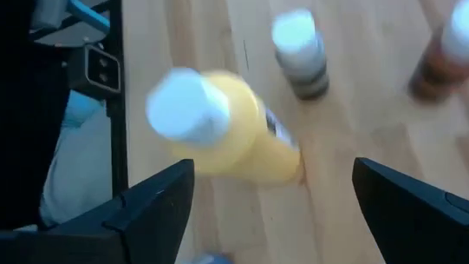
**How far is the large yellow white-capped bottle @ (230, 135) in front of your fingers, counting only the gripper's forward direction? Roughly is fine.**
2 cm

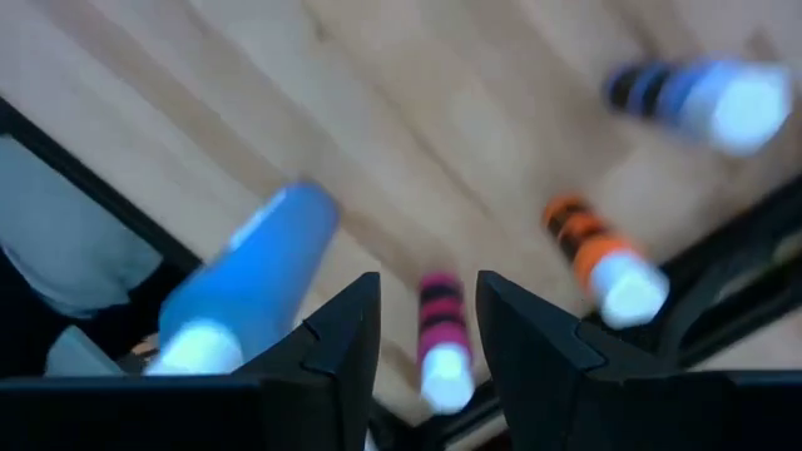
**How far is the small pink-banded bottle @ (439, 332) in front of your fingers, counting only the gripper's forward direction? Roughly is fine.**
10 cm

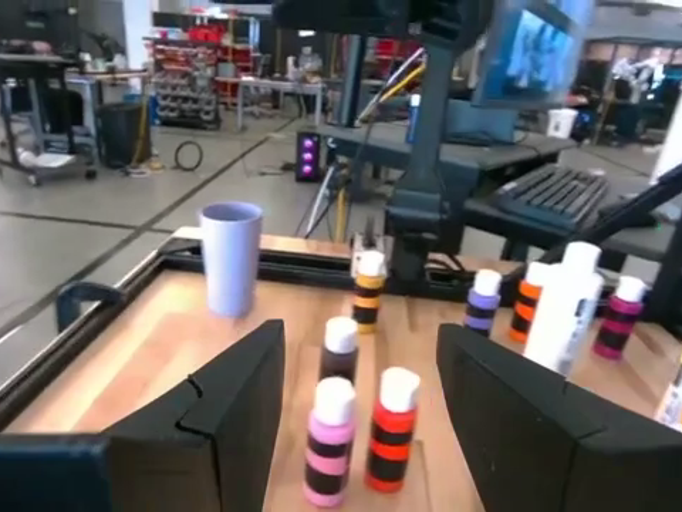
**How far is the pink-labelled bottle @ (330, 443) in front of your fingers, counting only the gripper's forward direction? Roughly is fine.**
16 cm

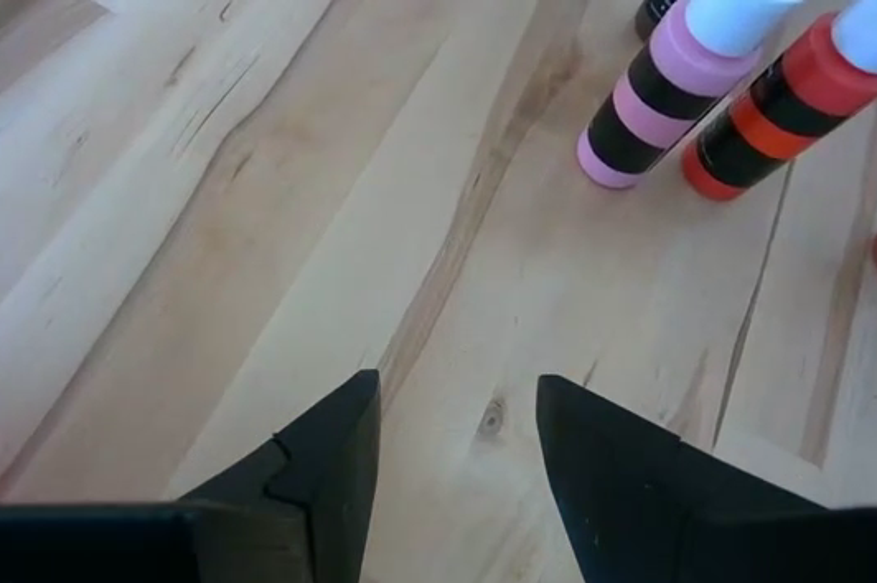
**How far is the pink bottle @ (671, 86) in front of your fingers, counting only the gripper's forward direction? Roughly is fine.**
10 cm

